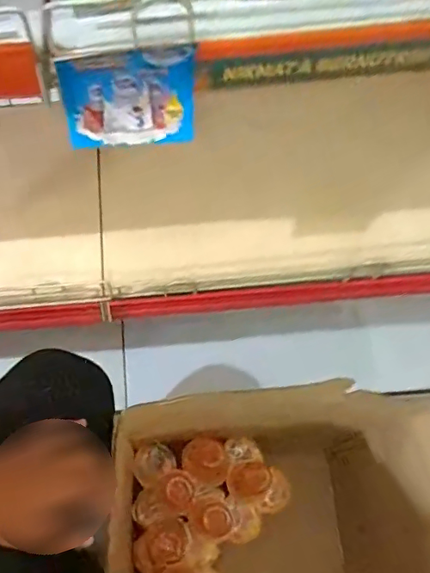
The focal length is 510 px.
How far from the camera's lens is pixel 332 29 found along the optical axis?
38.5 centimetres

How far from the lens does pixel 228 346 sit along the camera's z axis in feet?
3.198

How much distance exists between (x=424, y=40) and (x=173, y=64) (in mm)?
181

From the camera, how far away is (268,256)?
0.699m

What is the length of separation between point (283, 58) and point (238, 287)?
1.106ft

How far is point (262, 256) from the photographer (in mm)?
700

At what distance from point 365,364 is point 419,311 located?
157 millimetres

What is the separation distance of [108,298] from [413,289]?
40.8 cm

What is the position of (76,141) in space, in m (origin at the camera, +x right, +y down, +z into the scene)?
(-0.113, -0.116, 0.406)

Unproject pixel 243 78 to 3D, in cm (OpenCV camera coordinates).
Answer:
(1.9, -15.9, 40.8)

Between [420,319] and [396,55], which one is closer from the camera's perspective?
[396,55]

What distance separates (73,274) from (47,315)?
0.215 ft

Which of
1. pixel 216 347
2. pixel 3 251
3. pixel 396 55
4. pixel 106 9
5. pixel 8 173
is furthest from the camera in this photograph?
pixel 216 347

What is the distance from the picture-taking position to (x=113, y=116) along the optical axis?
400mm

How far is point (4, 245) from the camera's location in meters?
0.672

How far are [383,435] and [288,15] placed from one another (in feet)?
1.719

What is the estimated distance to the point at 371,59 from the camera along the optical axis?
404 millimetres

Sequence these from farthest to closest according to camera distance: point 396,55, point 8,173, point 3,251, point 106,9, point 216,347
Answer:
point 216,347 > point 8,173 > point 3,251 > point 396,55 > point 106,9

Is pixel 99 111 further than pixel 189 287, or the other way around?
pixel 189 287

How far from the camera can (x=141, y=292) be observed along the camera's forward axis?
669 mm

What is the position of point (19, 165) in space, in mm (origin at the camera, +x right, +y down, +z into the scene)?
(-294, -180, 742)

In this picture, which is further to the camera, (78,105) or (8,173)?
(8,173)

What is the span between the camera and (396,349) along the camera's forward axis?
106.4cm
